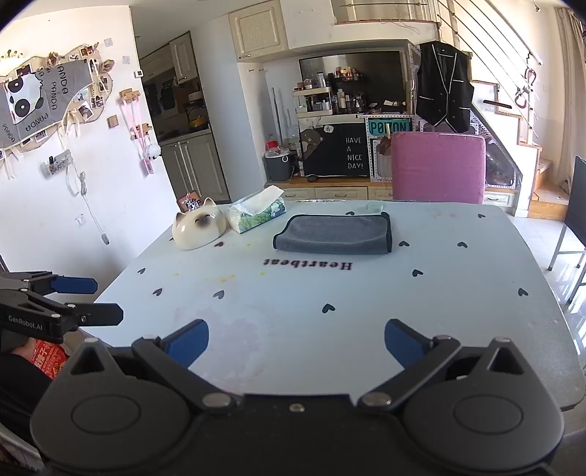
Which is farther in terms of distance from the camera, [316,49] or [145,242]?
[316,49]

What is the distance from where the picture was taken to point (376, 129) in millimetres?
1962

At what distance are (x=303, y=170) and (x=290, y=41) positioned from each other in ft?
3.93

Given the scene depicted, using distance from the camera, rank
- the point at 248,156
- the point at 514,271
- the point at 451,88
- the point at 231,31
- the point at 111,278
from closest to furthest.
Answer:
1. the point at 514,271
2. the point at 111,278
3. the point at 451,88
4. the point at 231,31
5. the point at 248,156

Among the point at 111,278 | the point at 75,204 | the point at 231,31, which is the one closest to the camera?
the point at 75,204

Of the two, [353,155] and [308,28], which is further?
[353,155]

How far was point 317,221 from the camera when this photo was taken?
2.580 ft

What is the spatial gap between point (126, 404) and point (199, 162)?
2948 mm

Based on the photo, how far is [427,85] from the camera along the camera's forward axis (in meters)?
1.56

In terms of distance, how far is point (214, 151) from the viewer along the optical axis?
2.51 m

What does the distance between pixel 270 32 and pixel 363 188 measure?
5.166 feet

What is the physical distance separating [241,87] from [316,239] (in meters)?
2.01

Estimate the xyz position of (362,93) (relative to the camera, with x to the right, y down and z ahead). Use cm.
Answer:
(54.5, -137.9, 201.5)

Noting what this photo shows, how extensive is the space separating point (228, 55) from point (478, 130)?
2.17 meters

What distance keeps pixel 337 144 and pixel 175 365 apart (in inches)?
93.68

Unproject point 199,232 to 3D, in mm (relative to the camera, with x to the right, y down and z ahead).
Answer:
(-292, -64, 769)

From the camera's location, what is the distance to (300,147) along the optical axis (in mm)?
2425

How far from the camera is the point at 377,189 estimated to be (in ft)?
7.41

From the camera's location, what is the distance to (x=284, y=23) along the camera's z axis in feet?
5.17

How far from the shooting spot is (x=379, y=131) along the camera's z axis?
196.4 centimetres

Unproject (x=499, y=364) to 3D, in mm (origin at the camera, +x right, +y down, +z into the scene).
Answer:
(69, 38, 69)

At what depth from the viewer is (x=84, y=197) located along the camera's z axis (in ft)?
3.12
